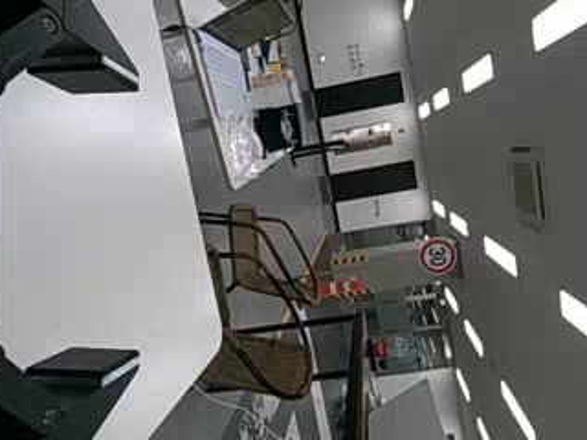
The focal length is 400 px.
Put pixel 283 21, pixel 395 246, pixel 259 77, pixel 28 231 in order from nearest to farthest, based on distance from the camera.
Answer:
pixel 28 231, pixel 283 21, pixel 259 77, pixel 395 246

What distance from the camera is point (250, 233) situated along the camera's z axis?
2054 mm

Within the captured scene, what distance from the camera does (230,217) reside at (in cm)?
193.2

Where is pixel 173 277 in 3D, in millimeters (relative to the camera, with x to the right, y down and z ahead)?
(-167, 81, 574)

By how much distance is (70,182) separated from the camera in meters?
0.415

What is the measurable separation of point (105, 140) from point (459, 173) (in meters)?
6.946

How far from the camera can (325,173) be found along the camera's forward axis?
10.363 metres

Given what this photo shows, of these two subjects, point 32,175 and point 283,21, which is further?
point 283,21

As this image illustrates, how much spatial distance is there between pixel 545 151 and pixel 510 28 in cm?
131.3

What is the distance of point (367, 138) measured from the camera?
10.116 m

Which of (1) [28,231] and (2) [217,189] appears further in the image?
(2) [217,189]

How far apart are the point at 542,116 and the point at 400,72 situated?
695.2 centimetres

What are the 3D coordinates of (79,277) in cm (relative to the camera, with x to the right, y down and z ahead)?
(-21.0, 5.7, 40.9)

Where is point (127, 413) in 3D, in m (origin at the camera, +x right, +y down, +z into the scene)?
(-0.177, 0.208, 0.439)

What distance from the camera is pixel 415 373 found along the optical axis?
10408 mm

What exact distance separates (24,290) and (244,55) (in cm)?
144.8

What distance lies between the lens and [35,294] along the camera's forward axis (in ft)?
1.171

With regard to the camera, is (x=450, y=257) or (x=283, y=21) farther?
(x=450, y=257)

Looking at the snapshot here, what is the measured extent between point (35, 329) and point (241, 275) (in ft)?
5.118

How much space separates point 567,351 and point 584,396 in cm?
40.8

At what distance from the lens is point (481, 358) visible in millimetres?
7044

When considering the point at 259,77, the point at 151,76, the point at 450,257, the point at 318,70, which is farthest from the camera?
the point at 318,70

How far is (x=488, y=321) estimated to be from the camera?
6.259m
